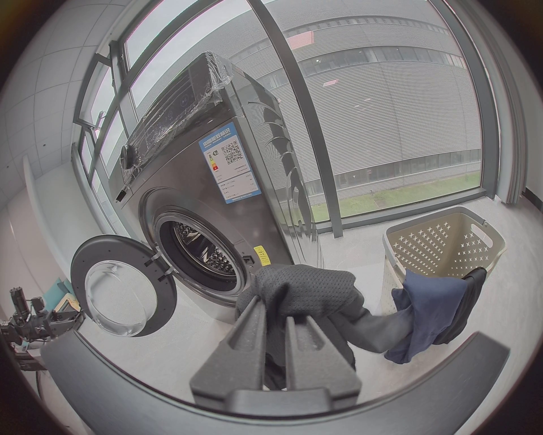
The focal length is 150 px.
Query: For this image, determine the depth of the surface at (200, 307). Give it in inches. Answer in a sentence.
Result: The surface at (200, 307) lies at roughly 25.0 in from the camera.
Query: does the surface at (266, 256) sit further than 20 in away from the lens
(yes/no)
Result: No.
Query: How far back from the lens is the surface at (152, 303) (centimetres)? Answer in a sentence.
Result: In camera coordinates, the surface at (152, 303) has a depth of 41.5 cm.
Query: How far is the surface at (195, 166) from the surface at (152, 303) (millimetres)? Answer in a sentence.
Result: As the crow flies, the surface at (195, 166) to the surface at (152, 303) is 566 mm.
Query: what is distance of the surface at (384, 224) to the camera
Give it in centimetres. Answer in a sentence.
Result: Seen from the camera, the surface at (384, 224) lies at a depth of 85.5 cm.
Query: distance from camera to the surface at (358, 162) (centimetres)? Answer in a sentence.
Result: The surface at (358, 162) appears at a camera distance of 82.6 cm.
